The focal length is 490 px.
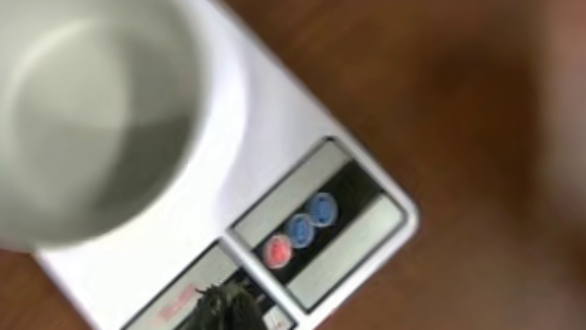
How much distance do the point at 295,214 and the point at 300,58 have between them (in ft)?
0.285

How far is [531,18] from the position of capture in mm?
270

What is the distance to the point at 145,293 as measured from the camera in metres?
0.227

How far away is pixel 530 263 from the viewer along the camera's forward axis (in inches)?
10.03

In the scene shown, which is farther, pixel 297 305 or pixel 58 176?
pixel 297 305

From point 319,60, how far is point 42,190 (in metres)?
0.156

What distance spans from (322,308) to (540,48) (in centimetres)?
17.7

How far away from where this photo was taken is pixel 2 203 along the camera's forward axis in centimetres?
18.6

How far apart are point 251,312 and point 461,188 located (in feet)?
0.654

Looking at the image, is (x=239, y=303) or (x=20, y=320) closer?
(x=239, y=303)

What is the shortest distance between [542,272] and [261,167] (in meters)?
0.147

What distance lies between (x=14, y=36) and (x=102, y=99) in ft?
0.157

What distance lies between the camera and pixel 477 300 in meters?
0.252

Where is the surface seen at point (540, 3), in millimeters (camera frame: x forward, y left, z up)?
(271, -131, 86)

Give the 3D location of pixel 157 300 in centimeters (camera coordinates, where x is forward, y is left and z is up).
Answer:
(22.7, 6.5, -6.5)

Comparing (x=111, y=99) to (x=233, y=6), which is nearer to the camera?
(x=111, y=99)

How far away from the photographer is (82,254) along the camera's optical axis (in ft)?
0.740

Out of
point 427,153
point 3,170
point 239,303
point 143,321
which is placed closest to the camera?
point 239,303

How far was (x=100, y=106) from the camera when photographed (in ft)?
0.716

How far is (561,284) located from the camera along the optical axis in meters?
0.254

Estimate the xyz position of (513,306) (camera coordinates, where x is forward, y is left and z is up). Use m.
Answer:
(0.252, -0.106, -0.069)

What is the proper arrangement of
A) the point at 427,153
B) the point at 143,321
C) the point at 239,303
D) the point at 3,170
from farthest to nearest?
1. the point at 427,153
2. the point at 143,321
3. the point at 3,170
4. the point at 239,303

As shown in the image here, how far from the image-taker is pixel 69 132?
0.217 meters
